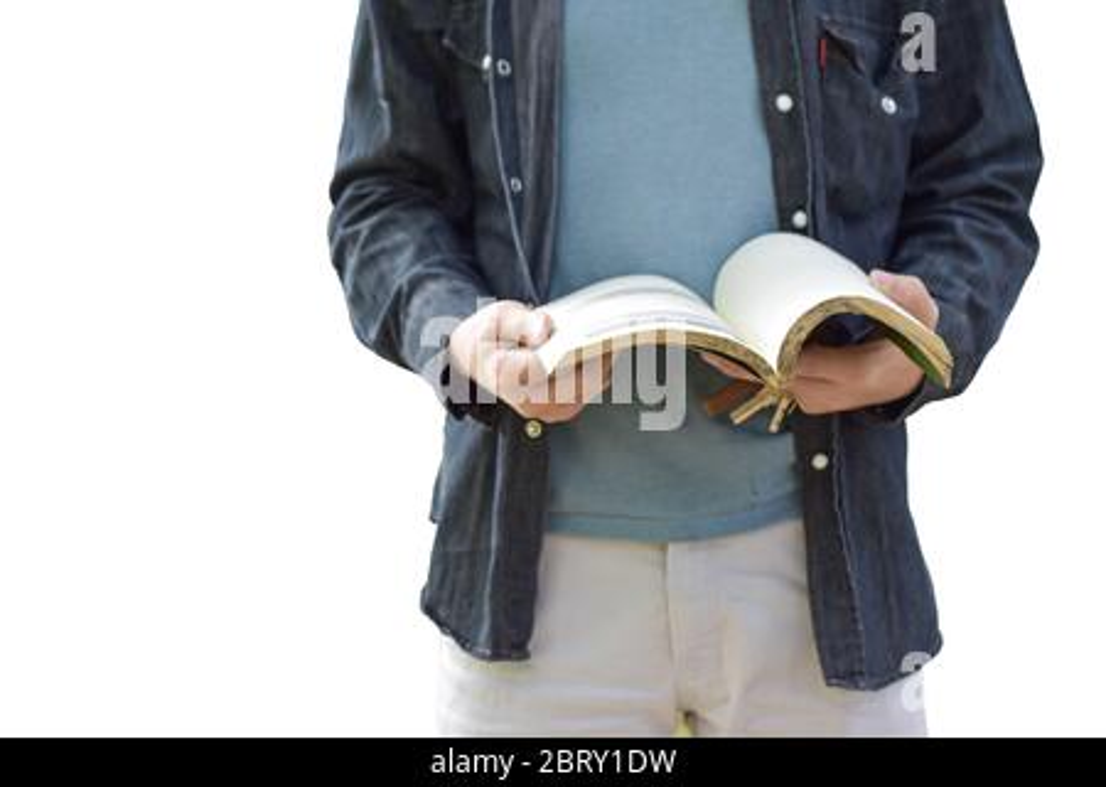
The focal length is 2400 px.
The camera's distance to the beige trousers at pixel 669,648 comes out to 6 feet.
